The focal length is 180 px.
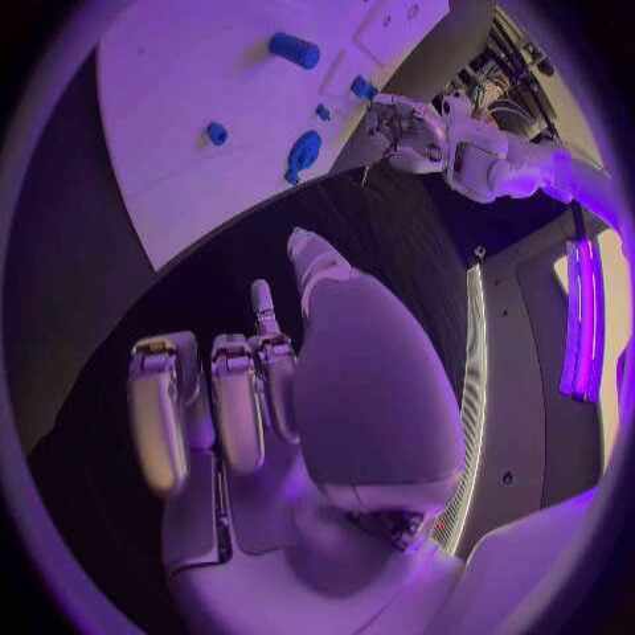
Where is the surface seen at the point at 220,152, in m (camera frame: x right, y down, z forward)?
(-0.089, -0.126, 0.129)

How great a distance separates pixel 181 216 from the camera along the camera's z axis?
0.150 metres

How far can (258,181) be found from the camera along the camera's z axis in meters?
0.221

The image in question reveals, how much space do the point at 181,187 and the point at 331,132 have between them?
0.253m

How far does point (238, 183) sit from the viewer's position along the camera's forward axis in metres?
0.191

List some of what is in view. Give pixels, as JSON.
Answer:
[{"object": "short cylinder", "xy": [295, 50]}, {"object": "small blue peg", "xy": [360, 89]}]

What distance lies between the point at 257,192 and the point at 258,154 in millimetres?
71

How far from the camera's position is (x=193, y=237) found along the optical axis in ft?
0.643

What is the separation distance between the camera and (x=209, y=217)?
0.640 feet

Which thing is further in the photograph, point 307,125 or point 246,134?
point 307,125

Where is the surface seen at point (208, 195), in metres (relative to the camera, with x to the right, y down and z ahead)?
(-0.118, -0.110, 0.162)

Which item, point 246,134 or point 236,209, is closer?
point 246,134

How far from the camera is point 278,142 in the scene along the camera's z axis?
181mm

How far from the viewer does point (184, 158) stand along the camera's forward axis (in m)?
0.101

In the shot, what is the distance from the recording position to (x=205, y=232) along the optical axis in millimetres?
211

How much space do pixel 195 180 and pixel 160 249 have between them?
0.079 meters

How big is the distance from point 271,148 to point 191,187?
109 millimetres
